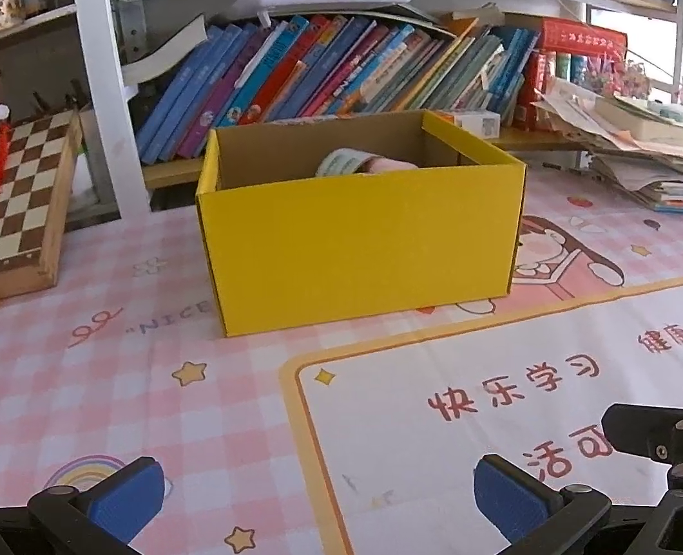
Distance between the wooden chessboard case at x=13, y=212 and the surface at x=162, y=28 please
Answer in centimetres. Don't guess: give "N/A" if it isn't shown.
45.5

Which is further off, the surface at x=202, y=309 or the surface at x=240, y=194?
surface at x=202, y=309

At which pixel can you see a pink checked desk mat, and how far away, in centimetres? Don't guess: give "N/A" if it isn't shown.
x=75, y=402, 30.0cm

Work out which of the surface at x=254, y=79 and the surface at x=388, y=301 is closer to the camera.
surface at x=388, y=301

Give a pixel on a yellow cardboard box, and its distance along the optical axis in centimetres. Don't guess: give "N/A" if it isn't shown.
x=361, y=248, 34.2cm

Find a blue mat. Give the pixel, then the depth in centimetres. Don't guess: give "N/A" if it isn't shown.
N/A

